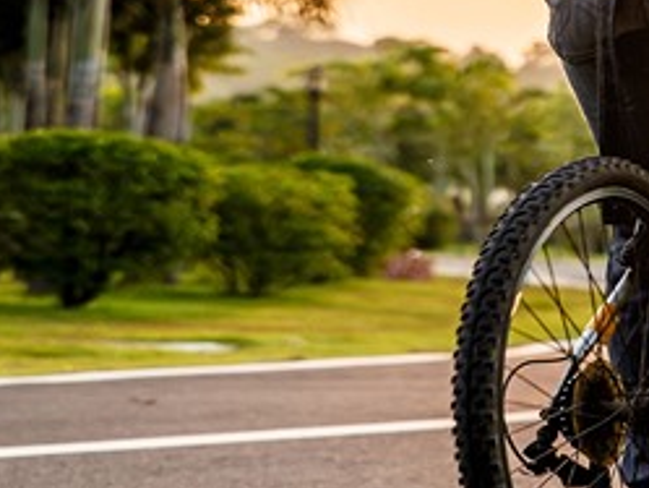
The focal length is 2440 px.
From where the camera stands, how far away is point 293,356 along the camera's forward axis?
14656 mm

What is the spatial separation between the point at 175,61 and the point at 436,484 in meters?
26.7

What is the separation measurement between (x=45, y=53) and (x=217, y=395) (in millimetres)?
24926

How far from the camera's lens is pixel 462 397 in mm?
3818

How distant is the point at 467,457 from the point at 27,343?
488 inches

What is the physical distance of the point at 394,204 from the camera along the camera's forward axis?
3420cm

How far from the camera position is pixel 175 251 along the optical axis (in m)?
22.2

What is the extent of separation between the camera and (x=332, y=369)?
510 inches

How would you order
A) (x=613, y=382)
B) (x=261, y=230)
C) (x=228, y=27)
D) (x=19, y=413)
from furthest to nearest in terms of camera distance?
(x=228, y=27), (x=261, y=230), (x=19, y=413), (x=613, y=382)

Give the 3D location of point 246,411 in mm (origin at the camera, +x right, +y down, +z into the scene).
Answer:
(-320, 683, 9991)

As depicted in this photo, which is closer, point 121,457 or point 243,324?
point 121,457

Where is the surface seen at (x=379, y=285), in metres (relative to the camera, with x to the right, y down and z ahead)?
(0.75, 0.57, 33.52)

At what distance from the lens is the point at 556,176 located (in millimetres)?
4043

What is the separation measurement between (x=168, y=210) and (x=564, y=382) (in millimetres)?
18081

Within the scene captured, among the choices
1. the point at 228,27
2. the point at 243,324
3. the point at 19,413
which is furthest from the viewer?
the point at 228,27

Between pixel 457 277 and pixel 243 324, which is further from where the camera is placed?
pixel 457 277

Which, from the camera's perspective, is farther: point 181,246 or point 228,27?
point 228,27

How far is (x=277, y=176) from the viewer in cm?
2825

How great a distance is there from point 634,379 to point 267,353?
34.7ft

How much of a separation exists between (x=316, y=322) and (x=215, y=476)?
14.8 metres

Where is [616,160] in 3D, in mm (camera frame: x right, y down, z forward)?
(497, -142, 4159)

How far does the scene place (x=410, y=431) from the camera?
922 cm

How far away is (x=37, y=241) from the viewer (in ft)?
71.3
